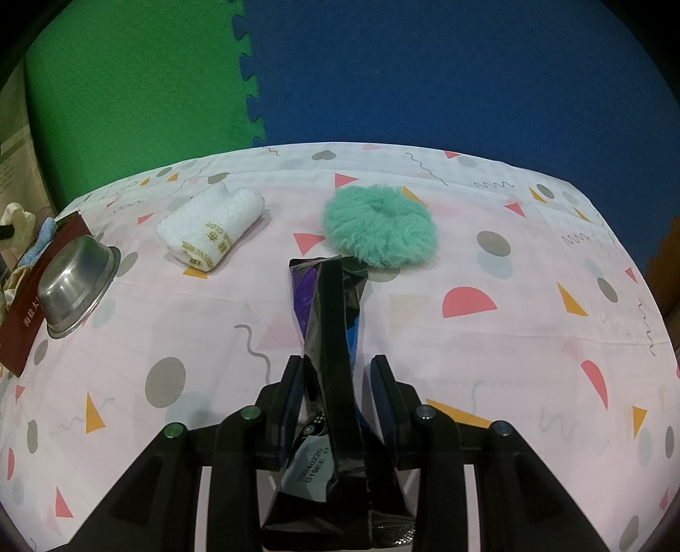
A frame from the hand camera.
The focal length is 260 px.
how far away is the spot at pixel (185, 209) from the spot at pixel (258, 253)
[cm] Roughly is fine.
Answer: ~8 centimetres
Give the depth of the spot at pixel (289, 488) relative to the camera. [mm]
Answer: About 62 millimetres.
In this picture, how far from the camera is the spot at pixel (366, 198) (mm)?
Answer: About 180 millimetres from the camera.
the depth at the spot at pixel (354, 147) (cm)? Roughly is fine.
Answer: 31 centimetres from the camera.
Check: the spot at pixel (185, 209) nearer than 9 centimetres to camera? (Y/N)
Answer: N
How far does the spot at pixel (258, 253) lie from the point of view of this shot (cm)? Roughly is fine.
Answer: 18 centimetres, roughly.
